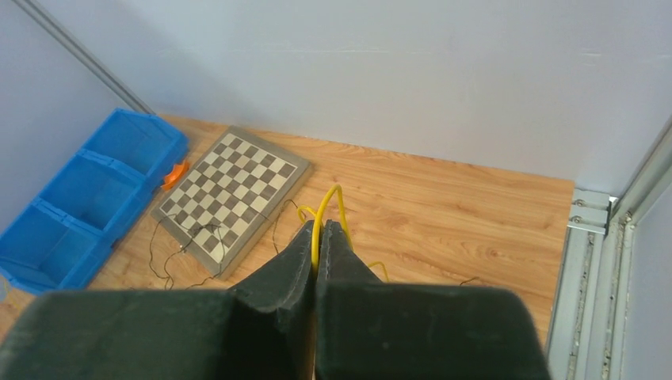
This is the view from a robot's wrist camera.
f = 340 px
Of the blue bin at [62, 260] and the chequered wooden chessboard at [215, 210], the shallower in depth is the chequered wooden chessboard.
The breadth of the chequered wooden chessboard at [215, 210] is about 28.2 cm.
